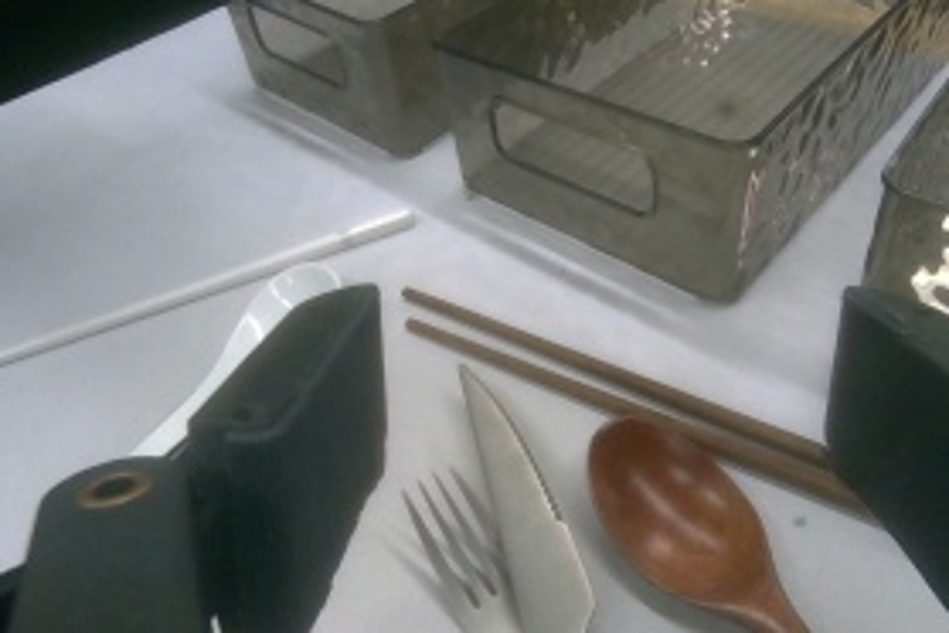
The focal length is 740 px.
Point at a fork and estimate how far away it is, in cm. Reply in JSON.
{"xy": [467, 563], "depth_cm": 22.6}
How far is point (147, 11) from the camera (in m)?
0.632
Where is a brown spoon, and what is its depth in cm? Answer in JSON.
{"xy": [678, 512], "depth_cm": 21.2}
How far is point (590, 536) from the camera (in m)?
0.229
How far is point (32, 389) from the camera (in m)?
0.297
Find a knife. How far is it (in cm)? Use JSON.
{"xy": [549, 580], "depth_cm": 20.6}
